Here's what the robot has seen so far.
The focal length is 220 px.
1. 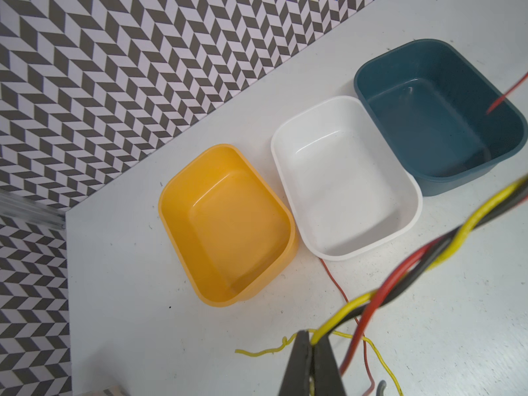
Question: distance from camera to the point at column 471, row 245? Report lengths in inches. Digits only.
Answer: 10.1

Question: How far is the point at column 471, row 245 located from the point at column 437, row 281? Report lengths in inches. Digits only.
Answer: 2.7

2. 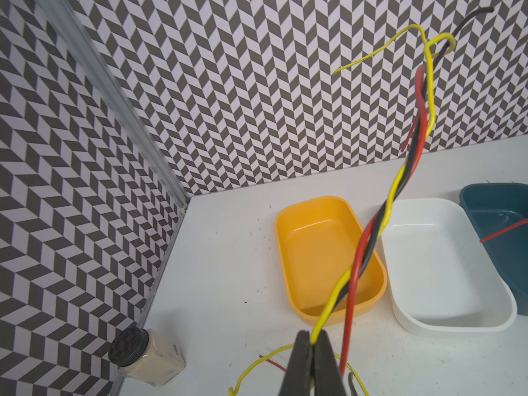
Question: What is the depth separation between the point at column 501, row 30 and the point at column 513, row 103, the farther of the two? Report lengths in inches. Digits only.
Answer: 3.5

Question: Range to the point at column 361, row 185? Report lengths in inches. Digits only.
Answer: 22.9

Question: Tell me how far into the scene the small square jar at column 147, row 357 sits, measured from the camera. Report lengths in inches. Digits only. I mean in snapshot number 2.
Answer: 12.6

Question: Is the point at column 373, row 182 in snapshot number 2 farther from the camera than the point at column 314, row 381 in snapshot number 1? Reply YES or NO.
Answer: YES

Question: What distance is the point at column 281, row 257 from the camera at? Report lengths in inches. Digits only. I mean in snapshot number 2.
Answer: 15.9

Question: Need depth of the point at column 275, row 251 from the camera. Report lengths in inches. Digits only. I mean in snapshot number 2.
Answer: 18.9

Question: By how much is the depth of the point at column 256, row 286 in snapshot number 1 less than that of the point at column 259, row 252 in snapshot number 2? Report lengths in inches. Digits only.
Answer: 7.1

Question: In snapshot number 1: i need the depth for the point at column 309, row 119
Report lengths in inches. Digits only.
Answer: 16.4

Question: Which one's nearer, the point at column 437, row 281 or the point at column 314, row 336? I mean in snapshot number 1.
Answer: point at column 314, row 336

